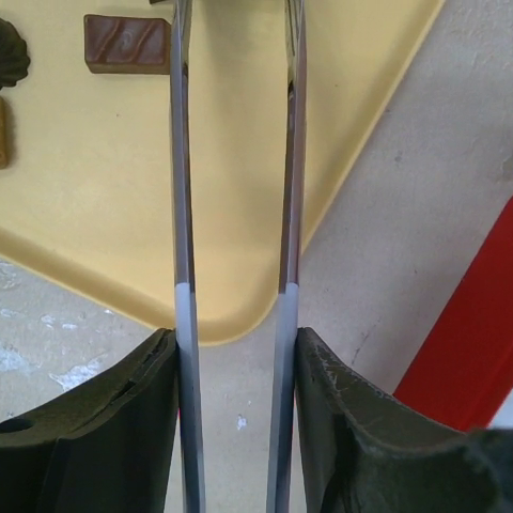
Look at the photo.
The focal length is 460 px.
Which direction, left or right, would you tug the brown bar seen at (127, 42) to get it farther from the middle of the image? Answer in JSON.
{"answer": "left"}
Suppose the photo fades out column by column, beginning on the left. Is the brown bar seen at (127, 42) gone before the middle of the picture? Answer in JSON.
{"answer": "yes"}
